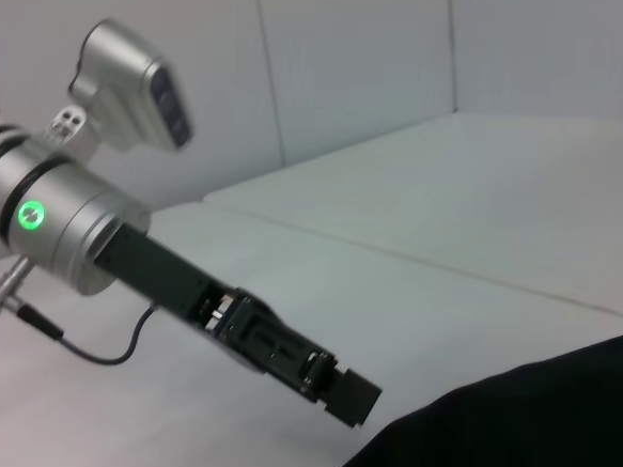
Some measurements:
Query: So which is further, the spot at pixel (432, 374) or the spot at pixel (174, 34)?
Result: the spot at pixel (174, 34)
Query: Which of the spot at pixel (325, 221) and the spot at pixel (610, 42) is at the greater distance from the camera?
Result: the spot at pixel (610, 42)
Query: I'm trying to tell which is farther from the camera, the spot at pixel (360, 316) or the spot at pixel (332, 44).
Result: the spot at pixel (332, 44)
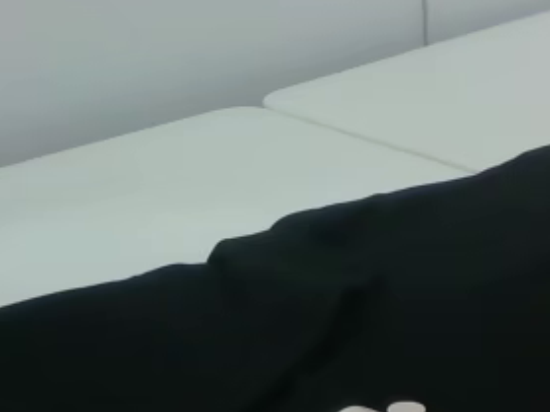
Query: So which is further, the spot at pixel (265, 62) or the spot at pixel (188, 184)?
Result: the spot at pixel (265, 62)
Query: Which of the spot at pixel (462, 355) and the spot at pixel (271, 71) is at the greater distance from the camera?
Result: the spot at pixel (271, 71)
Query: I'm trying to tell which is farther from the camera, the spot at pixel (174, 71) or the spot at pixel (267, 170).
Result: the spot at pixel (174, 71)
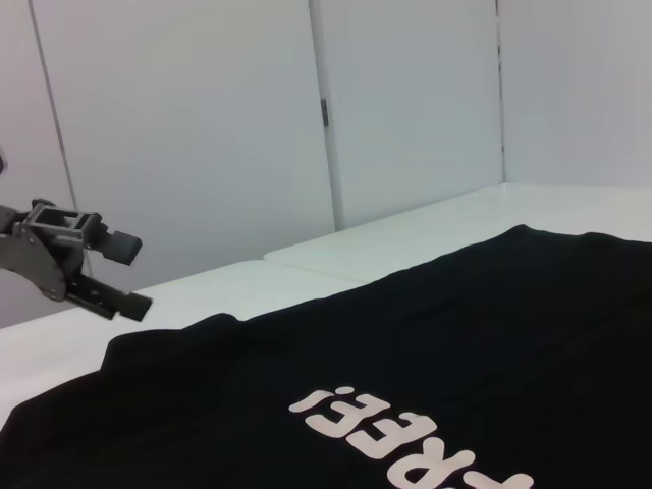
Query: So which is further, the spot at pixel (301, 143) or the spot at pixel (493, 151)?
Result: the spot at pixel (493, 151)
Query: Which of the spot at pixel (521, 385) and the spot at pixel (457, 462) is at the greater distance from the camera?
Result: the spot at pixel (521, 385)
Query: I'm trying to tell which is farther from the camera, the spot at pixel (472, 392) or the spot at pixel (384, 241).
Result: the spot at pixel (384, 241)
